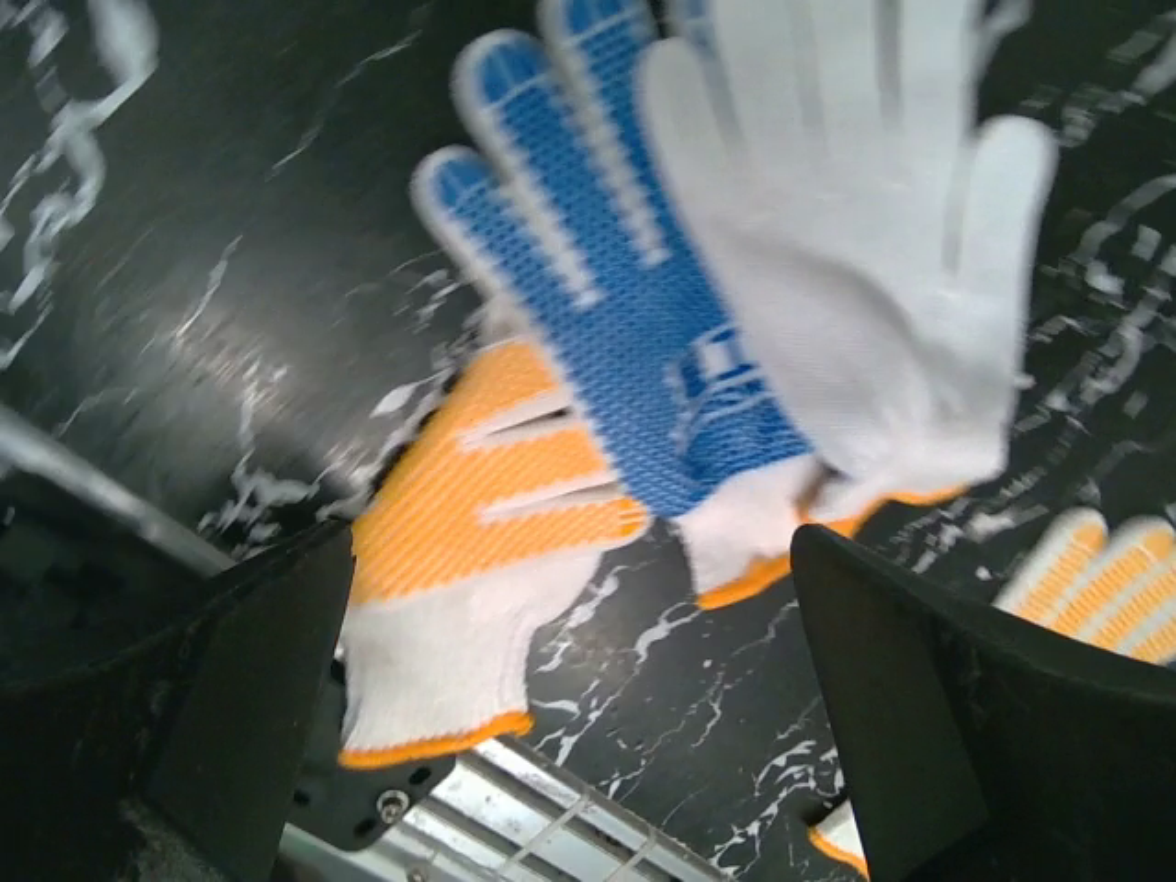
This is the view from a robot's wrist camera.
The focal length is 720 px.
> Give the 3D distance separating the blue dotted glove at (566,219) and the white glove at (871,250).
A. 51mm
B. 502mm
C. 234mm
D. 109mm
D
